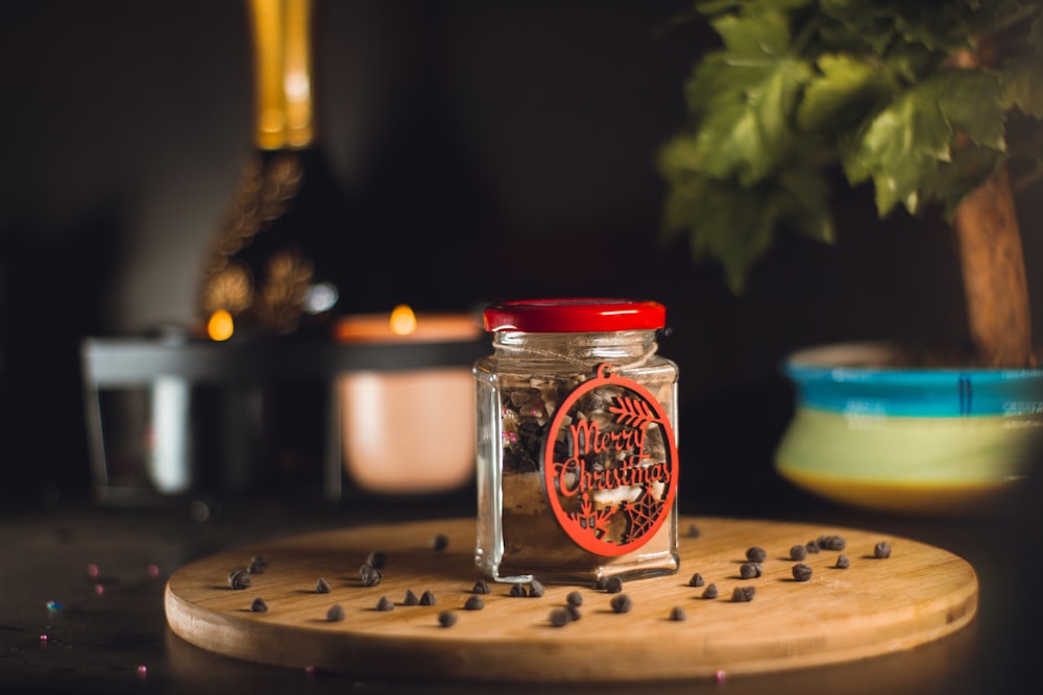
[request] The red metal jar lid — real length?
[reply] 62 mm
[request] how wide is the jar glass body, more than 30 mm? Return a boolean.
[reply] True
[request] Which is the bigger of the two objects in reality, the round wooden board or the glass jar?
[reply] The round wooden board
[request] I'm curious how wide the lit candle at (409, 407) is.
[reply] 63 mm
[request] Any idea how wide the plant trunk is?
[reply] 27 mm
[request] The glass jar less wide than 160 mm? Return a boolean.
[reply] True
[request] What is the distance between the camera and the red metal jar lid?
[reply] 714 mm
